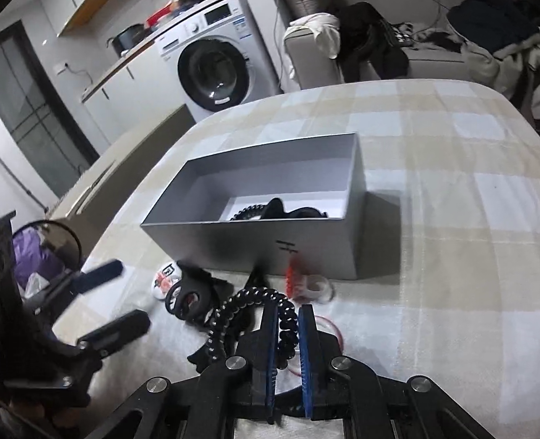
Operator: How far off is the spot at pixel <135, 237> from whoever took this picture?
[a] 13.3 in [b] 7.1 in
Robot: [a]
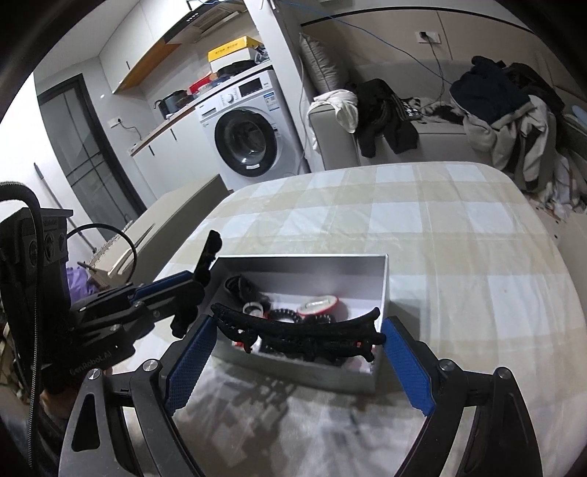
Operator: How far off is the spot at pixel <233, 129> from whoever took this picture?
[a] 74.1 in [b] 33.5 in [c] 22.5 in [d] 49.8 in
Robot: [d]
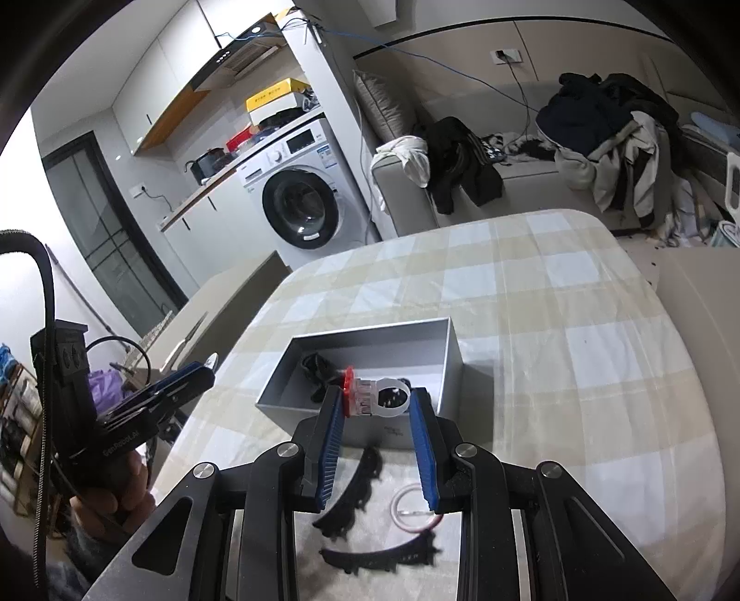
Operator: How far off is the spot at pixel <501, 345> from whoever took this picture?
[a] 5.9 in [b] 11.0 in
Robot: [b]
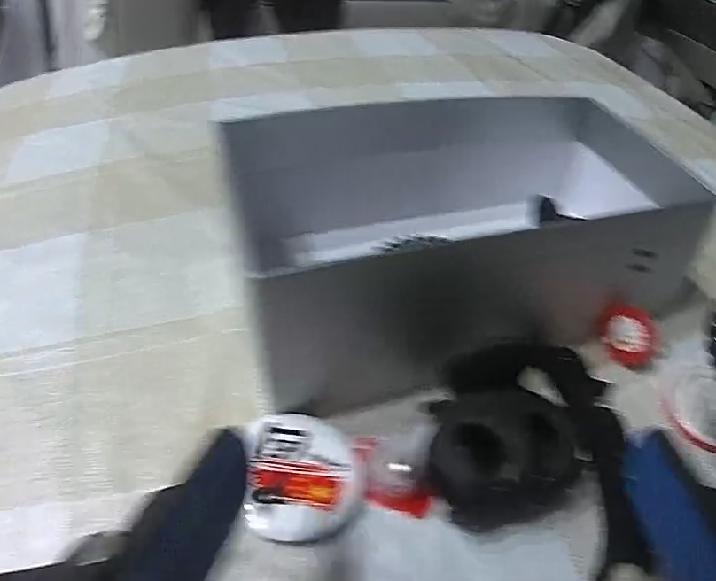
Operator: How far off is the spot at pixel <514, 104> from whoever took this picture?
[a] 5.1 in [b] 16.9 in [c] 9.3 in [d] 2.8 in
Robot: [c]
